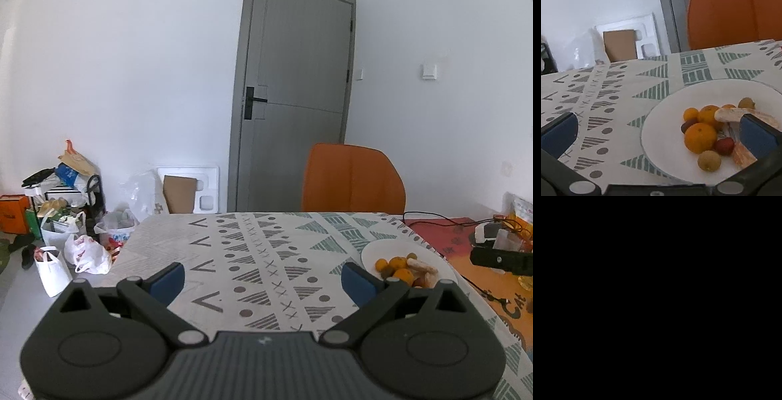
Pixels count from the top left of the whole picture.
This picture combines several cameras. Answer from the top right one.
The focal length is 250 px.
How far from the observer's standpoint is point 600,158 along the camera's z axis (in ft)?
1.204

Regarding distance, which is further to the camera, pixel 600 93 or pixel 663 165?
pixel 600 93

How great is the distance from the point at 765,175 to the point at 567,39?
6.797ft

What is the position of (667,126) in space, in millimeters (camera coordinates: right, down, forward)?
(9, 42, 369)

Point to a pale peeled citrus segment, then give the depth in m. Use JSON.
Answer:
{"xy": [734, 113], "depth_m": 0.326}

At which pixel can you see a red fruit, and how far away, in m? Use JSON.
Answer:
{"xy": [724, 146], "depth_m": 0.307}

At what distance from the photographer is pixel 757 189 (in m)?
0.062

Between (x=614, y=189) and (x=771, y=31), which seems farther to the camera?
(x=771, y=31)

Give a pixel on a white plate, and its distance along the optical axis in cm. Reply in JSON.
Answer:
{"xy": [768, 102], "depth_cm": 34.8}

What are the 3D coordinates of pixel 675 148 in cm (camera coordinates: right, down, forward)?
(1.9, 7.0, 34.3)

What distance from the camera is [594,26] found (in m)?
1.840

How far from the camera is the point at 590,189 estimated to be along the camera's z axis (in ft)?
0.196

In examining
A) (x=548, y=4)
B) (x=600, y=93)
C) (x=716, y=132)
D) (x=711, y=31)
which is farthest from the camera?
(x=548, y=4)

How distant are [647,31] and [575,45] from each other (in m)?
0.544

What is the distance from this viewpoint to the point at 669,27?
5.895ft

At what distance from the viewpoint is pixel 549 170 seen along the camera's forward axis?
66mm

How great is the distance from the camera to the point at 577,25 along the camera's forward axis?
184.3cm

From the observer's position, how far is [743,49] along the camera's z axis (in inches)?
22.22

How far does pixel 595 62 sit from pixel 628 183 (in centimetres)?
150.4

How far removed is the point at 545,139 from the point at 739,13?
800 mm
